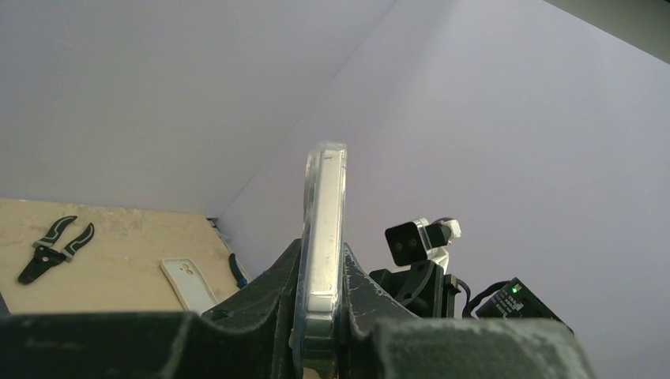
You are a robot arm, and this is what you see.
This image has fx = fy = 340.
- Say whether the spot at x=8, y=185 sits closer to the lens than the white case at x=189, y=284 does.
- yes
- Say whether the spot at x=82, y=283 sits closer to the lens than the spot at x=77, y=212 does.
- yes
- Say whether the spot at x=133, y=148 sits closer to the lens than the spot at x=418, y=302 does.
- no
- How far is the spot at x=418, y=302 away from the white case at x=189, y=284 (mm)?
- From the spot at x=418, y=302 to the white case at x=189, y=284 it is 574 mm.
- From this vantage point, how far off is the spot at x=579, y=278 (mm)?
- From the lens, the spot at x=579, y=278 is about 630 mm away.
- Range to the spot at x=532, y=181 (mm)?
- The depth of the spot at x=532, y=181 is 681 mm.
